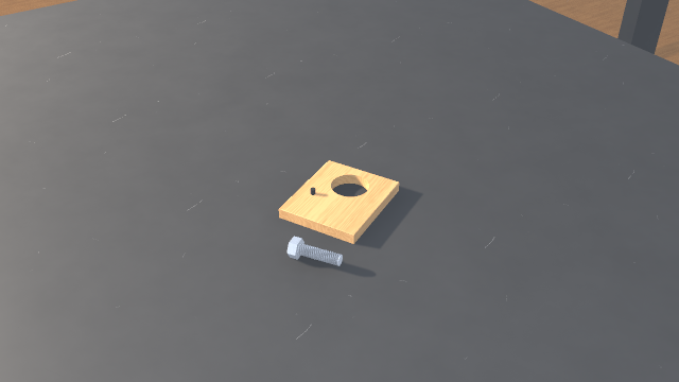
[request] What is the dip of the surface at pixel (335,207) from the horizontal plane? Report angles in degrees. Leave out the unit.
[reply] 0
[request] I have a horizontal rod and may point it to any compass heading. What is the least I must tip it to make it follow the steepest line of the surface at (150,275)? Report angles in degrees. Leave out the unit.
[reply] 0
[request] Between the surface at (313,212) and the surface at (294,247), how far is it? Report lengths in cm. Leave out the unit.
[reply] 6.3
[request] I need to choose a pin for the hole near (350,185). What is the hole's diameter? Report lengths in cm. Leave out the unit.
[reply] 4.2
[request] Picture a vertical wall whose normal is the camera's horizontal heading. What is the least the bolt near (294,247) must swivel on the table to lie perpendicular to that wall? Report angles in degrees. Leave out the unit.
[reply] 68
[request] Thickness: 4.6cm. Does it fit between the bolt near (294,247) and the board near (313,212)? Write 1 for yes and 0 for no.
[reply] 0
